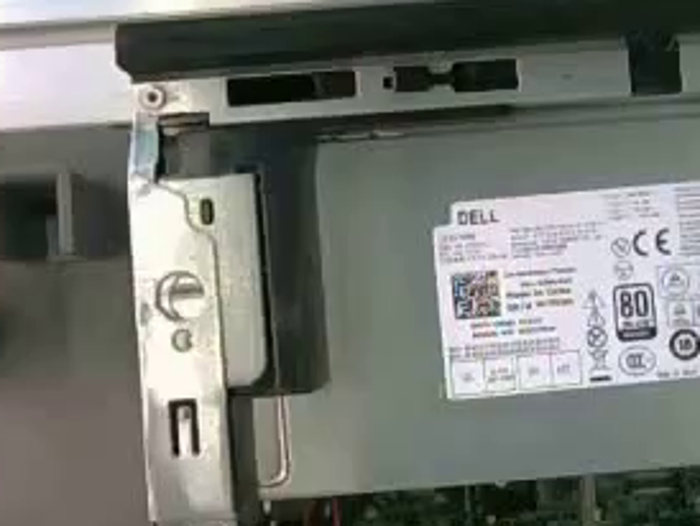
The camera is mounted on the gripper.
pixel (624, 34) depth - 207 millimetres
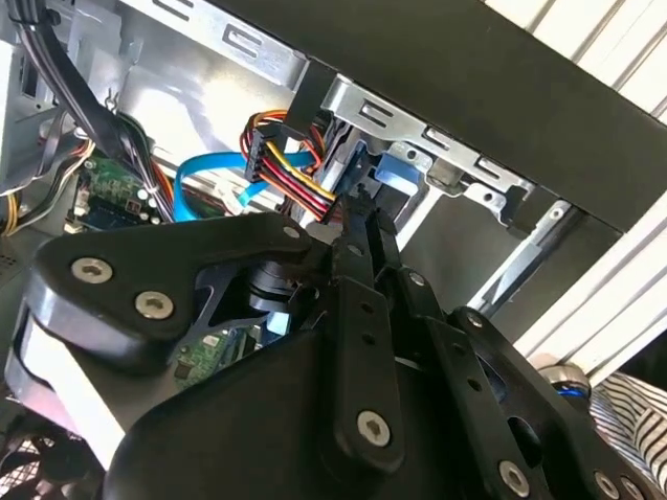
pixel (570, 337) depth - 411 millimetres
